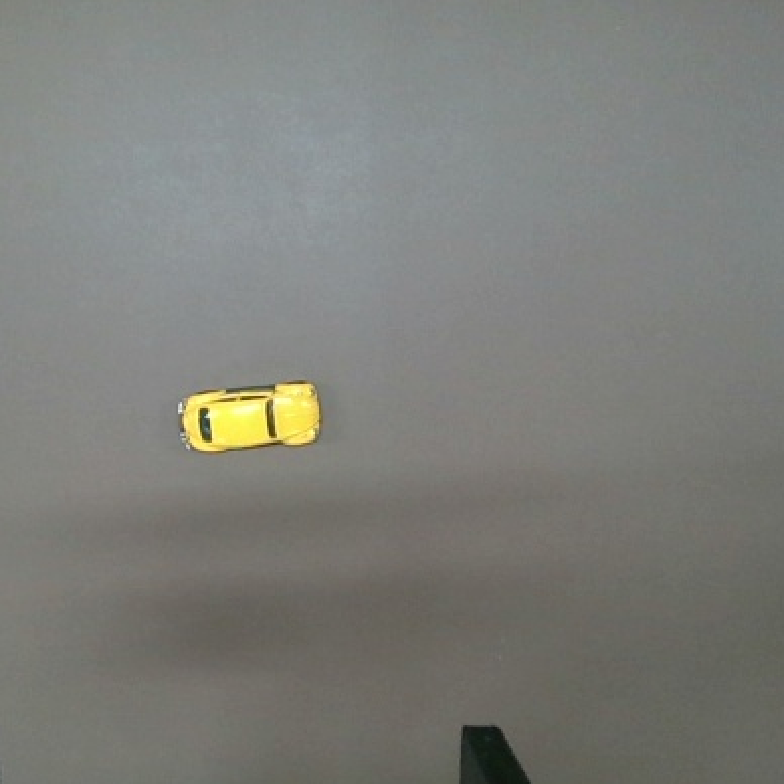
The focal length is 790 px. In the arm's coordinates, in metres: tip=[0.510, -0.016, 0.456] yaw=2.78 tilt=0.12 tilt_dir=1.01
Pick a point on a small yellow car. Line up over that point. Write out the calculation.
Small yellow car: pixel (227, 419)
Going straight down, the gripper lands at: (281, 408)
Error right in the picture ≈ -0.040 m
Error up in the picture ≈ -0.007 m
Picture right, in the arm's axes = (cos(yaw), sin(yaw)) = (cos(2.78), sin(2.78)) = (-0.935, 0.354)
Picture up, in the arm's axes = (-sin(yaw), cos(yaw)) = (-0.354, -0.935)
Move = error right × picture right + error up × picture up = -0.040 × (-0.935, 0.354) + (-0.007) × (-0.354, -0.935) = (0.040, -0.008) m
Target = tip + move = (0.510, -0.016) + (0.040, -0.008) = (0.550, -0.024) m
Length of the move = √(0.040² + (-0.008)²) = 0.041 m
Lined up before moving (within 0.02 m)? 0.041 ≥ 0.02, so no
